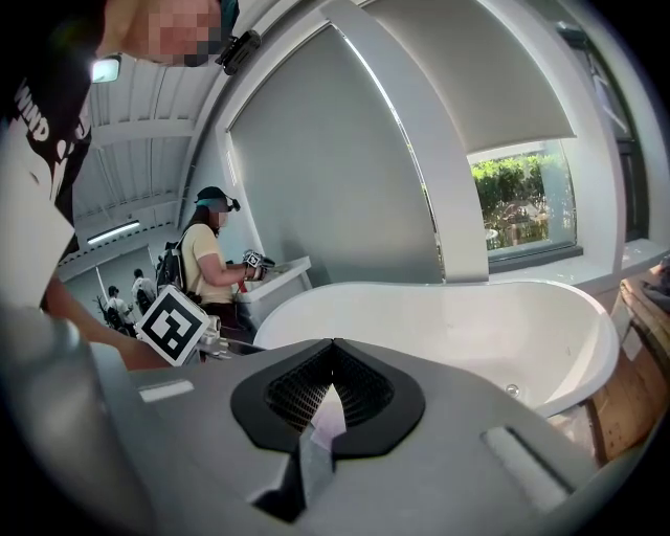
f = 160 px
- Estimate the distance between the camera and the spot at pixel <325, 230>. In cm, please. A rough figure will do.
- Roughly 110cm.
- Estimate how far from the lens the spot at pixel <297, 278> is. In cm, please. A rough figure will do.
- 102cm or so.
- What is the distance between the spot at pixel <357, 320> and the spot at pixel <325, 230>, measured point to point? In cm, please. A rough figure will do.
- Best guess: 64cm.
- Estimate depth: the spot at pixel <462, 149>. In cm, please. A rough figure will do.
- Roughly 44cm from the viewpoint.
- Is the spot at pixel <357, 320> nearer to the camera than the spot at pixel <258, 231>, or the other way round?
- the spot at pixel <357, 320>
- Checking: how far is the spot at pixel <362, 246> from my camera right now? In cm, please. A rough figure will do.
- Estimated at 99cm.
